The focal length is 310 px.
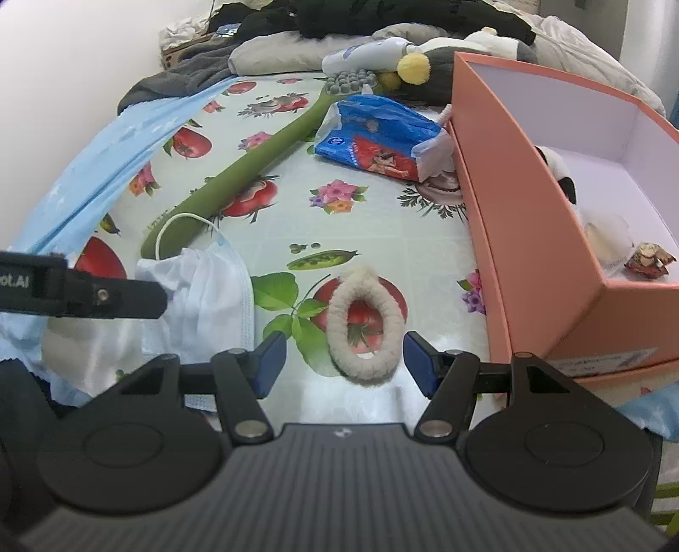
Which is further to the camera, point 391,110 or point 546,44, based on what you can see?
point 546,44

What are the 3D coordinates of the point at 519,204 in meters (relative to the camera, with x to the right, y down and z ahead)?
(0.099, -0.033, 0.159)

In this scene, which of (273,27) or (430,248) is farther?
(273,27)

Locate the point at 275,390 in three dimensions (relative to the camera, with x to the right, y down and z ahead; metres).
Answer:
(-0.046, 0.084, 0.191)

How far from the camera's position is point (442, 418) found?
58mm

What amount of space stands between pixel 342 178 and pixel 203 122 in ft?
0.95

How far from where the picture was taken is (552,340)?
0.11 meters

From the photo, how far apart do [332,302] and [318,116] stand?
0.983 feet

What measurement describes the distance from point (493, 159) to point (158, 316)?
0.810 feet

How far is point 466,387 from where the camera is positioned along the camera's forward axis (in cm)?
7.1

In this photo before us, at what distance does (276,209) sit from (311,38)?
602mm

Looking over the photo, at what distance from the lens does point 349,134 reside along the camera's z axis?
1.195ft

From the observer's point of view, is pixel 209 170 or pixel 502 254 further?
pixel 209 170

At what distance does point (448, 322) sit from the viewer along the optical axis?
21.5 centimetres

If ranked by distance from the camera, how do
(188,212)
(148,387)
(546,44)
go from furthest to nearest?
1. (546,44)
2. (188,212)
3. (148,387)

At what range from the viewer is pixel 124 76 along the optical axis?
1.10m

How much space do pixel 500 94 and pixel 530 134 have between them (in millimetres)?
75

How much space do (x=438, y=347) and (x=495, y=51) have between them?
499mm

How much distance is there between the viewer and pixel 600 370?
129 mm

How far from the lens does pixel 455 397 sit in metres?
0.07

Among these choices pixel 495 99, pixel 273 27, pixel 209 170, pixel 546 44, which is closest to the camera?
pixel 495 99

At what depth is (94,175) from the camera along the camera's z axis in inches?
16.65

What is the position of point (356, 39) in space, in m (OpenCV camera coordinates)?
(0.026, -0.517, 0.603)
